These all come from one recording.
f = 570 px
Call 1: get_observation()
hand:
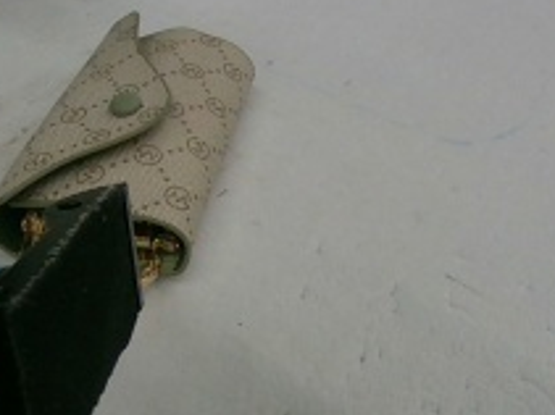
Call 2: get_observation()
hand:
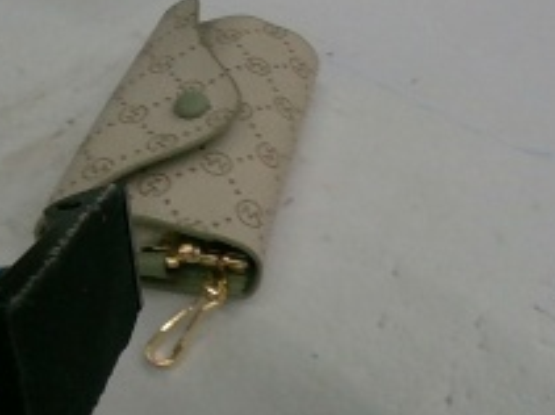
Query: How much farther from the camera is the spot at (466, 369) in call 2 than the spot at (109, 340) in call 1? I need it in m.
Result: 0.053 meters.
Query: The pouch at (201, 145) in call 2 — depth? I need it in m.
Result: Roughly 0.166 meters.
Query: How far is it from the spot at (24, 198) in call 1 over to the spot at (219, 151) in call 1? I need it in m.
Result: Roughly 0.064 meters.
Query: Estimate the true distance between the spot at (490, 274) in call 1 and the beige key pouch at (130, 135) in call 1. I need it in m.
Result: Roughly 0.122 meters.
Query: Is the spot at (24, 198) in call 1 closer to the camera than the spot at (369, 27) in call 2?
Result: Yes.
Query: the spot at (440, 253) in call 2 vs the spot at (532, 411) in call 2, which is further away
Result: The spot at (440, 253) in call 2.
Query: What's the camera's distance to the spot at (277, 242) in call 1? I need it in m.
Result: Roughly 0.190 meters.
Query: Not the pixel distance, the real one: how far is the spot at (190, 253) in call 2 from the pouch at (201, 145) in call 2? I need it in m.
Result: Roughly 0.032 meters.
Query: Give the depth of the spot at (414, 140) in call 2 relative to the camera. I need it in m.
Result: Roughly 0.211 meters.
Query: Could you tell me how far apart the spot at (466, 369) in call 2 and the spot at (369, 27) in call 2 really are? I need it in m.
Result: Roughly 0.169 meters.
